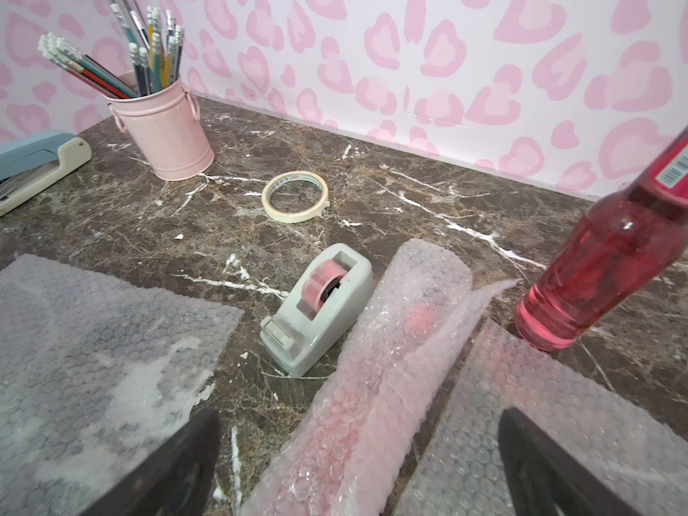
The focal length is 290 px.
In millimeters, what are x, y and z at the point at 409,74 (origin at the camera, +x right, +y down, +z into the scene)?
(98, -253, 424)

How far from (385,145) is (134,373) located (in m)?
0.433

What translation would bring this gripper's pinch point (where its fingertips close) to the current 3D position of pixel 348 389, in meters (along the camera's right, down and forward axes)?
(-0.001, 0.034, 0.104)

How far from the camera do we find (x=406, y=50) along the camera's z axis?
15.98 inches

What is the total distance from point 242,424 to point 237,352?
62mm

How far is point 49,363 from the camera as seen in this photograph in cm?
29.2

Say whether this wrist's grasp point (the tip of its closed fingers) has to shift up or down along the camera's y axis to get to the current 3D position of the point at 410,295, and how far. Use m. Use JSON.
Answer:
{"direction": "up", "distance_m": 0.023}

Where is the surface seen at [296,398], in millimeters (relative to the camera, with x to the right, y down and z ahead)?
(-42, 115, 257)

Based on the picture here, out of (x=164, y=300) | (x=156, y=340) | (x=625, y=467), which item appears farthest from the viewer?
(x=164, y=300)

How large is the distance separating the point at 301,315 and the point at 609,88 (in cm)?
42.3

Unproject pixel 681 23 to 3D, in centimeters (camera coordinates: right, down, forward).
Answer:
(33.0, -21.4, 26.7)

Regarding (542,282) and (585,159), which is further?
(585,159)

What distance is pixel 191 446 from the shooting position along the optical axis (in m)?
0.081

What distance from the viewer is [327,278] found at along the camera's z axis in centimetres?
25.7

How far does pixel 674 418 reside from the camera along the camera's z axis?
0.224 meters

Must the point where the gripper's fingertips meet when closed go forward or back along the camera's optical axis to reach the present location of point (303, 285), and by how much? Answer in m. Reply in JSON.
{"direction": "forward", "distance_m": 0.166}

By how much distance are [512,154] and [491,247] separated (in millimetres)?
176

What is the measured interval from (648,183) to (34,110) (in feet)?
2.833

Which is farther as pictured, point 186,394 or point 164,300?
point 164,300

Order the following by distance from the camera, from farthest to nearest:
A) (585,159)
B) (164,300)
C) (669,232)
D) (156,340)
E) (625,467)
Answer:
1. (585,159)
2. (164,300)
3. (156,340)
4. (625,467)
5. (669,232)

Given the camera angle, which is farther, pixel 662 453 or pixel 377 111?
pixel 377 111

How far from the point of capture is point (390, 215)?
38.2cm

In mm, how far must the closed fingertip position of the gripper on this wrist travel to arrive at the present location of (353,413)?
102

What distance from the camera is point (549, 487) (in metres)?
0.068

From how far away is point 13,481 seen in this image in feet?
0.776

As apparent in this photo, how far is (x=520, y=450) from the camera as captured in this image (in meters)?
0.080

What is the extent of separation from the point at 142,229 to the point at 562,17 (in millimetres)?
555
